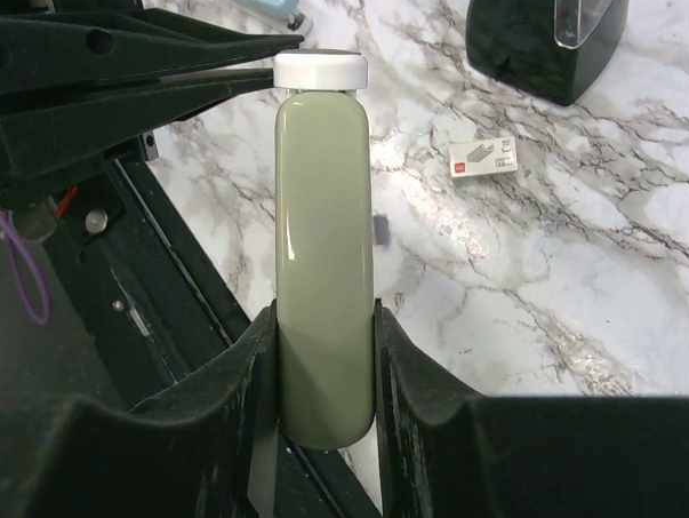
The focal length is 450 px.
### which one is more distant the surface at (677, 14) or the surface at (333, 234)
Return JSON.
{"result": "surface at (677, 14)"}

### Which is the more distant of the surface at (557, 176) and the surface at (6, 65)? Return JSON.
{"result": "surface at (557, 176)"}

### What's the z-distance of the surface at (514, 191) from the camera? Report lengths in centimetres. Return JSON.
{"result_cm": 37.6}

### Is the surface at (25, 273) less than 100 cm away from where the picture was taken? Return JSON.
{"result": true}

